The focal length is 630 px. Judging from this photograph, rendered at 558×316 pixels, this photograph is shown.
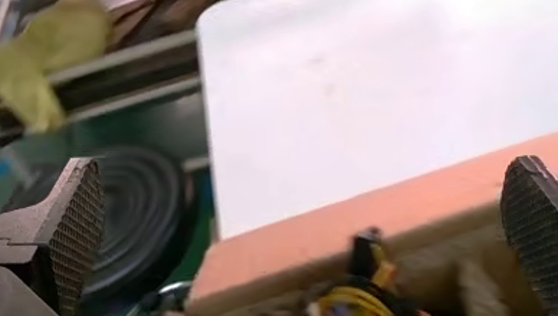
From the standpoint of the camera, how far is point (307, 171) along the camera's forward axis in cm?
66.5

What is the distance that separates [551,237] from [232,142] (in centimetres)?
60.9

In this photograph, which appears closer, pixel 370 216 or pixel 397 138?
pixel 370 216

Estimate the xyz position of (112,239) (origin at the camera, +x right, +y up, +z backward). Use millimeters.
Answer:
(-246, -120, -924)

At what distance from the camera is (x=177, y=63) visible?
137.4cm

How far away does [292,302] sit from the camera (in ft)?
0.815

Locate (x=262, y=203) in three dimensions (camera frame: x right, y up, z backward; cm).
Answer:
(-1.8, -4.6, -64.5)

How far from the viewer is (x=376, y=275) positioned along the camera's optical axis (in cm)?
23.7

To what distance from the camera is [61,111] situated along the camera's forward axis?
1.419m

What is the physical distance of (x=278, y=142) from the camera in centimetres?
70.7

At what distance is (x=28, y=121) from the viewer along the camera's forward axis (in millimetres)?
1412

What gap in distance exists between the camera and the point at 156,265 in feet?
2.931

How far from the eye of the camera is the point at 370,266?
235mm

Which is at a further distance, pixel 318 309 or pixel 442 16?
pixel 442 16

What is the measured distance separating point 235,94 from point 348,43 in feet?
0.528

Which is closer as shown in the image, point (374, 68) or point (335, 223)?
point (335, 223)

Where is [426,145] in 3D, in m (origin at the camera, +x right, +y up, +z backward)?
(0.151, 0.013, -0.651)

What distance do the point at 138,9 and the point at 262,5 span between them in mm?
733

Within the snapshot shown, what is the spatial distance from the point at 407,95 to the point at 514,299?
0.477 metres

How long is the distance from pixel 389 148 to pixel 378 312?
0.446 m

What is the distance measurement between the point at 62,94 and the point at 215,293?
126.4cm
